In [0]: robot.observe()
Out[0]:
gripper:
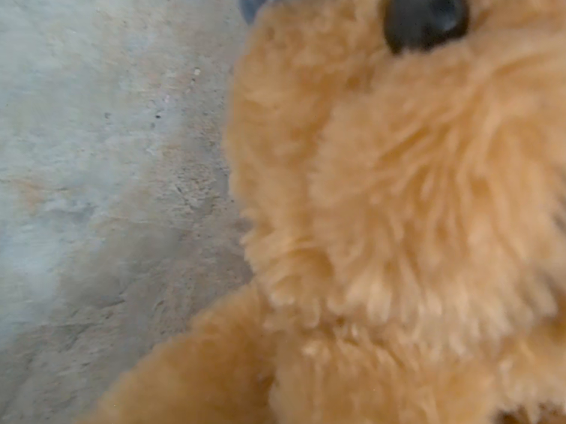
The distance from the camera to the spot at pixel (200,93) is 0.147 m.
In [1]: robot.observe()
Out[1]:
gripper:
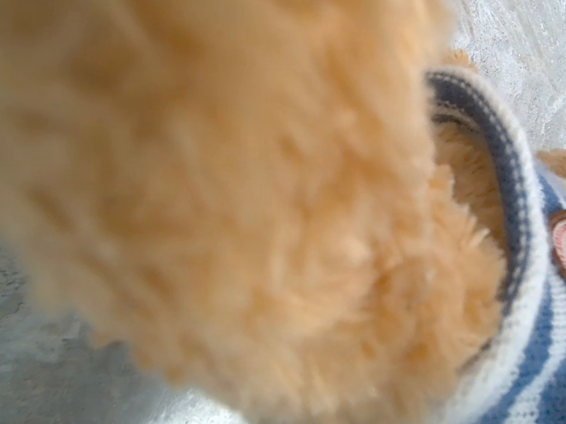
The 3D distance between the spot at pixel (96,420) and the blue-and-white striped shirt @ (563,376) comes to 0.135 m.
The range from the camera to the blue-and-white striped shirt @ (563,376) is 0.076 m.
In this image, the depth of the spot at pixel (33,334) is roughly 0.138 m.
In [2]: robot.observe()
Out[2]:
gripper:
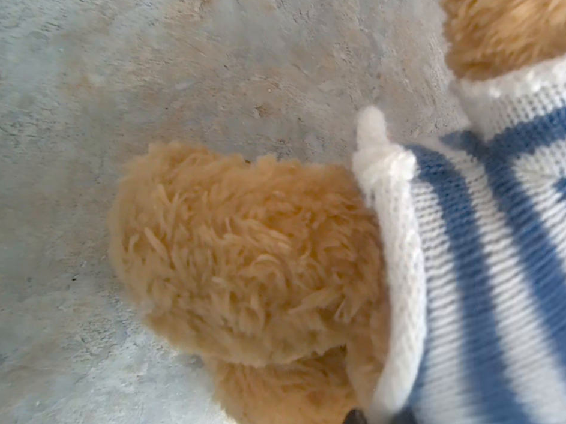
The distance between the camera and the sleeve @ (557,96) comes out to 0.071 m.
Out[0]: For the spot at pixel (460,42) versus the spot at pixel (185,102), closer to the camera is the spot at pixel (460,42).
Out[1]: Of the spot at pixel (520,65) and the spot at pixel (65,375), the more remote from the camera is the spot at pixel (520,65).
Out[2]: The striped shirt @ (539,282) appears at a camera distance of 0.078 m.
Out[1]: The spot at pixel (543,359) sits 0.074 m from the camera.
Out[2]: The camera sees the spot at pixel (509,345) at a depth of 0.081 m.
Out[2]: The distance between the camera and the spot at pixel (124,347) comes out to 0.194 m.
